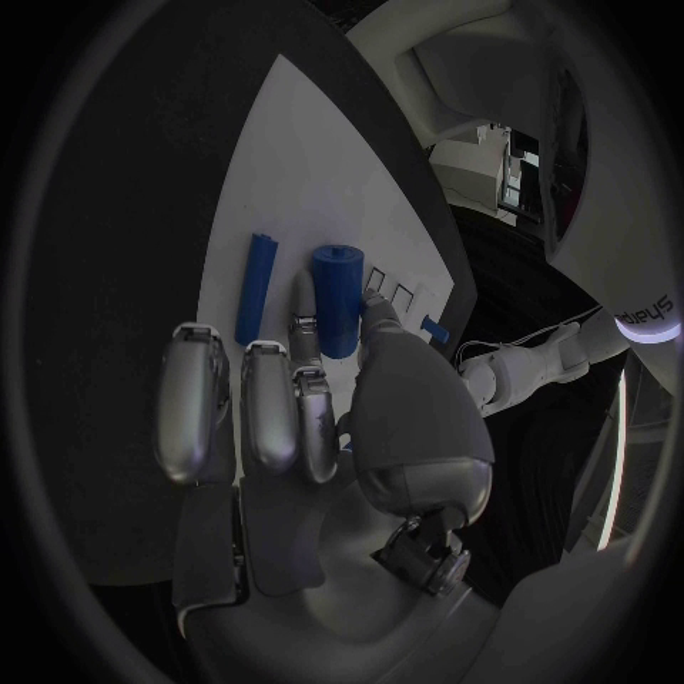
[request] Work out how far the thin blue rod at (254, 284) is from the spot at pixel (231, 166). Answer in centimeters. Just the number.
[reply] 5.2
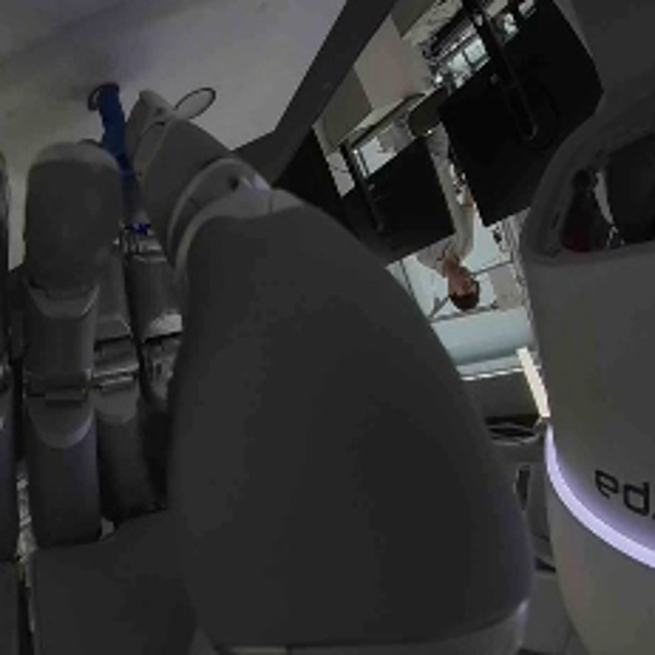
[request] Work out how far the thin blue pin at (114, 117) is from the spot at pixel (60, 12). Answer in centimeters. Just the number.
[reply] 3.4
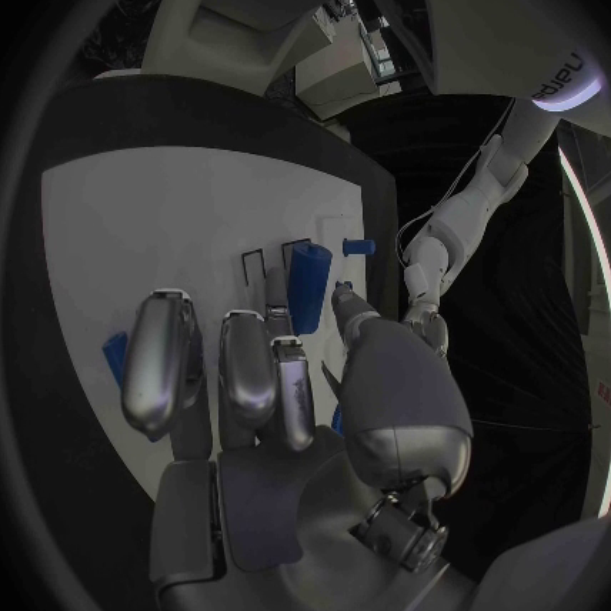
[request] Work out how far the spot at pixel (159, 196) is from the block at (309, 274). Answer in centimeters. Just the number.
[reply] 11.7
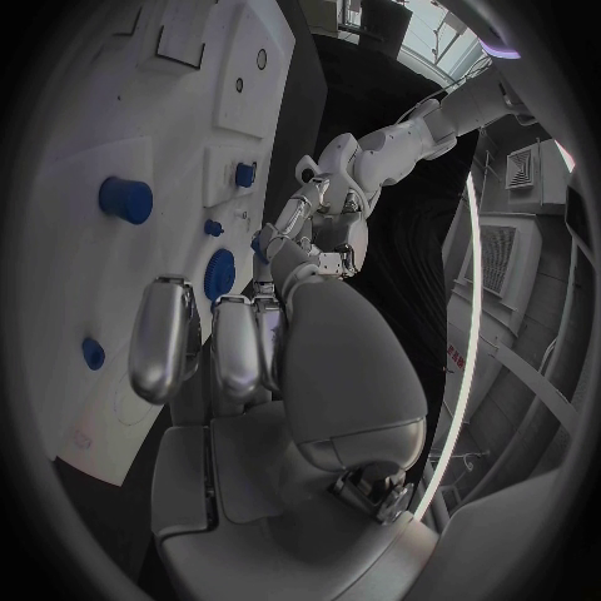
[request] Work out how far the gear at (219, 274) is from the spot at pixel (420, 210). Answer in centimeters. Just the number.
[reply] 145.2
